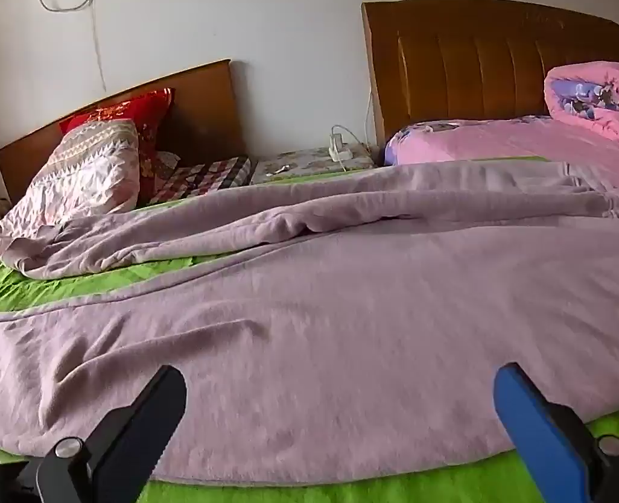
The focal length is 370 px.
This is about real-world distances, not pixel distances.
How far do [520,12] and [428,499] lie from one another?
6.577 ft

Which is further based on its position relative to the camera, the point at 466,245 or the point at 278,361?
the point at 466,245

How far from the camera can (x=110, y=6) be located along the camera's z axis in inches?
53.05

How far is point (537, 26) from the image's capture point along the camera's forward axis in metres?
1.33

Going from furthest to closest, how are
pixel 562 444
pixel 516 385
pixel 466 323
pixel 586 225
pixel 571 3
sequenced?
pixel 571 3, pixel 586 225, pixel 466 323, pixel 516 385, pixel 562 444

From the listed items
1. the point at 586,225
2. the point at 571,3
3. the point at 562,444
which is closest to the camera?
the point at 562,444

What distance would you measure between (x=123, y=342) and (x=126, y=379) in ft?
0.17

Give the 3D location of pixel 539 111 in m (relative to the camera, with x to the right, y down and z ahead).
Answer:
(1.066, -0.681, 1.431)

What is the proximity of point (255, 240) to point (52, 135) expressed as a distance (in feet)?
6.09

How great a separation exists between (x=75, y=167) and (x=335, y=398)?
4.870 feet

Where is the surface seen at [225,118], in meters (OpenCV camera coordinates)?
(-0.393, -0.613, 1.622)

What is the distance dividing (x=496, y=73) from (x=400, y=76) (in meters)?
0.45

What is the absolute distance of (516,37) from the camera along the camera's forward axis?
135.0cm

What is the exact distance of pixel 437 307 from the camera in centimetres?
25.2

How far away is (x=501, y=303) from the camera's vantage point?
239mm

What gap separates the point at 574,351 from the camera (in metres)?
0.18

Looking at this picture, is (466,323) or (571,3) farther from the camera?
(571,3)

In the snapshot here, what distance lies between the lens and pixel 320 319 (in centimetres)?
26.7

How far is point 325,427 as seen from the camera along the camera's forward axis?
183 millimetres

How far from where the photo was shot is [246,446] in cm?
17.7

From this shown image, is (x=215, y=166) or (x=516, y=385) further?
(x=215, y=166)

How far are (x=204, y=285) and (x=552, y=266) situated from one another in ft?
1.01

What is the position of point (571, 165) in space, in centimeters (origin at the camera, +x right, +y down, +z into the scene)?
(40.9, -14.2, 47.2)
